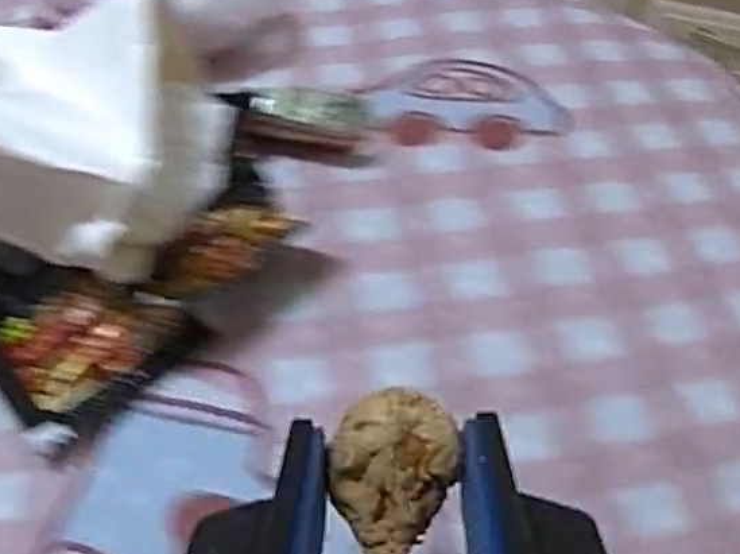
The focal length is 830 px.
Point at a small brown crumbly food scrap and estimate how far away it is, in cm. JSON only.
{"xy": [391, 475], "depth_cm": 12.3}
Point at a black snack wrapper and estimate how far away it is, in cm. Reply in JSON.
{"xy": [99, 333], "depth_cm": 19.1}
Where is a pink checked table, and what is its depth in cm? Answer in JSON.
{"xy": [651, 252], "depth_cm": 22.1}
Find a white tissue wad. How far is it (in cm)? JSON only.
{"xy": [38, 131], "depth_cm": 17.5}
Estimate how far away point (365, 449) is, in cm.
12.5
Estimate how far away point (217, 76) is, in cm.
28.0
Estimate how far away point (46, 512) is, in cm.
16.6
